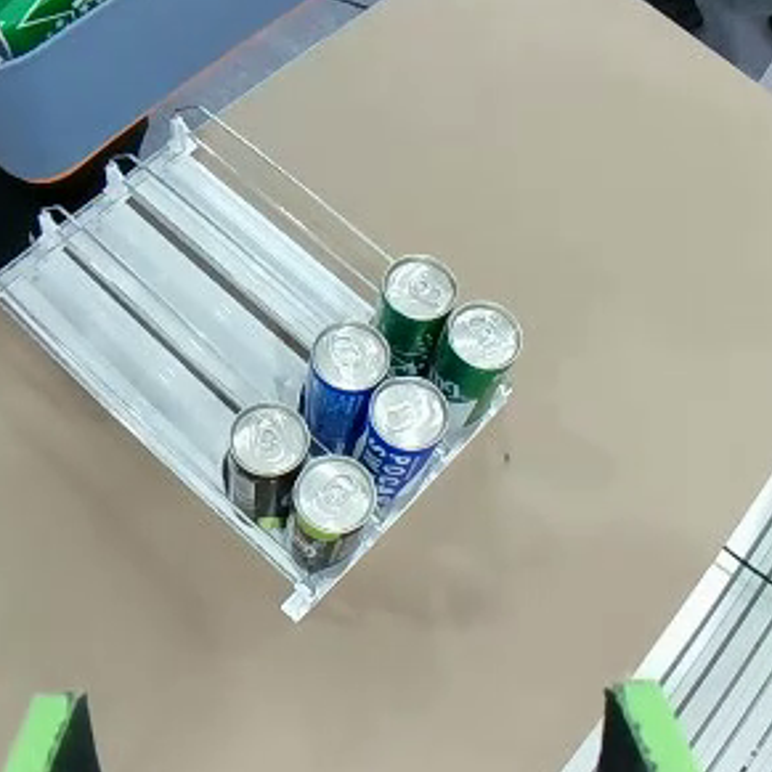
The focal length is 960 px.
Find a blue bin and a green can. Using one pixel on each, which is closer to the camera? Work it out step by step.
Blue bin: pixel (25, 107), depth ≈ 49.4 cm
Green can: pixel (420, 287), depth ≈ 64.2 cm
Compare the depths: 49.4 < 64.2
Answer: blue bin
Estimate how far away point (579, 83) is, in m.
0.93
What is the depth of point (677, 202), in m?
0.89
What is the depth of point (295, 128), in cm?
86.0
